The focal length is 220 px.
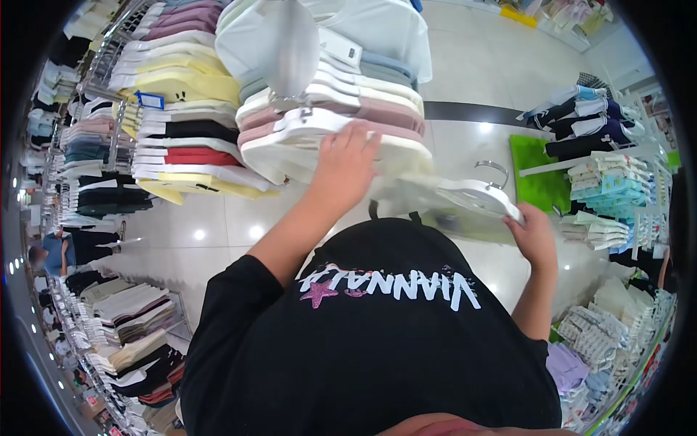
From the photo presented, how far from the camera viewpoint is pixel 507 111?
4.546 feet

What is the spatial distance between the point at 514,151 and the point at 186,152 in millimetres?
1971

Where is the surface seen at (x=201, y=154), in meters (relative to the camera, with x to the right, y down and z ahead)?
(-0.398, -0.194, 0.502)

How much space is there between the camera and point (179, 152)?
486 mm

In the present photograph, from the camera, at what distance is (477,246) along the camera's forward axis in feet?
4.81

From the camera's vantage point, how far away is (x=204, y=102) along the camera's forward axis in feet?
1.63

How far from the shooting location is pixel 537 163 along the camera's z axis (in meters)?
1.29

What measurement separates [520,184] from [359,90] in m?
1.51

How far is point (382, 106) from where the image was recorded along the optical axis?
42.0 centimetres

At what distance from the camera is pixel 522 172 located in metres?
1.20

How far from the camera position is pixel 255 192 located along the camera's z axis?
2.374ft

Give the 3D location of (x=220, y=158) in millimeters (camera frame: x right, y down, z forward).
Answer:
(-347, -184, 535)

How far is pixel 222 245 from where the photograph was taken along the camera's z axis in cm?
183.6

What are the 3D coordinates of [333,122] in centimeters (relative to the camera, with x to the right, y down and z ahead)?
(-2.2, -18.1, 36.8)

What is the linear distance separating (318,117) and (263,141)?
16.3 cm
